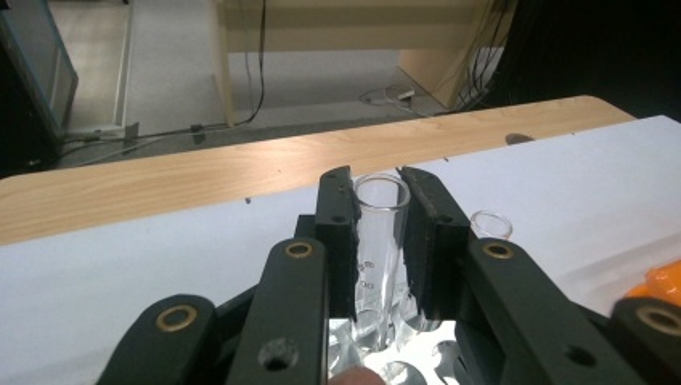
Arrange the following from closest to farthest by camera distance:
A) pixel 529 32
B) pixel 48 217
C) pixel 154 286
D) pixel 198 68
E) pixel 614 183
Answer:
1. pixel 154 286
2. pixel 48 217
3. pixel 614 183
4. pixel 529 32
5. pixel 198 68

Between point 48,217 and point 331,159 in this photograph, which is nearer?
point 48,217

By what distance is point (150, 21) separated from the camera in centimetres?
243.7

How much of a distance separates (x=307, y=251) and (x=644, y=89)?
1.37 metres

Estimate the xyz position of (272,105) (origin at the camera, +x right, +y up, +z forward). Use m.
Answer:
(-0.335, 0.433, 1.720)

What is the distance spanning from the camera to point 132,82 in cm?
175.9

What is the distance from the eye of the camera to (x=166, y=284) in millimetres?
216

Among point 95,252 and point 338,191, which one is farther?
point 95,252

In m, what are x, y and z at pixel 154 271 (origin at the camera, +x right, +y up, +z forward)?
(-0.118, -0.051, 0.222)

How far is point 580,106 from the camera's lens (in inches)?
21.27

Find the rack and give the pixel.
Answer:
(402, 353)

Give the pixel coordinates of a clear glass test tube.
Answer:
(379, 241)

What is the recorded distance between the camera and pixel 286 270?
6.7 centimetres

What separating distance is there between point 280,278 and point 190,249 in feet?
0.65

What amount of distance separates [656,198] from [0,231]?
575 millimetres

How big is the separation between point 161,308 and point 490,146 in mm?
426

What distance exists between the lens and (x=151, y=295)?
210 millimetres

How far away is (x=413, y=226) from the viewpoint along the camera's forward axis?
3.58 inches

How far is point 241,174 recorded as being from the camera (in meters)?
0.33
